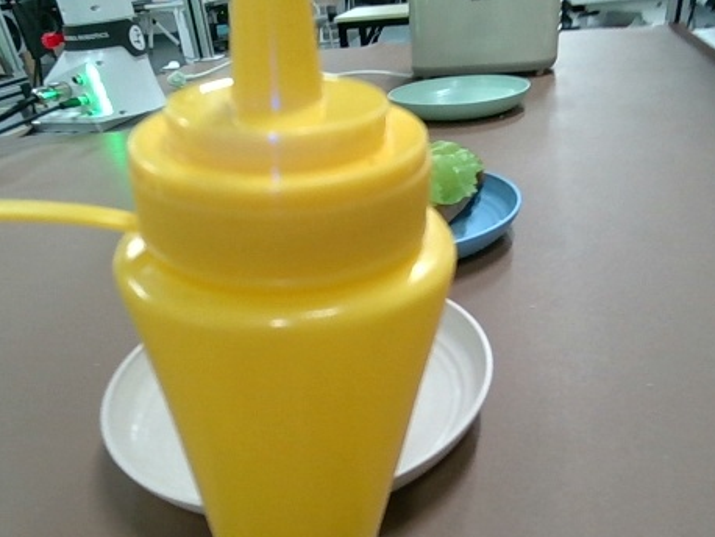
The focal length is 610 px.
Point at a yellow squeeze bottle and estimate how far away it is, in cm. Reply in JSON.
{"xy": [284, 270], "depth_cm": 7.3}
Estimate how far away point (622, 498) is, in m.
0.253
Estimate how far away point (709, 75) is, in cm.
90.3
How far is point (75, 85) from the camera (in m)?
0.957
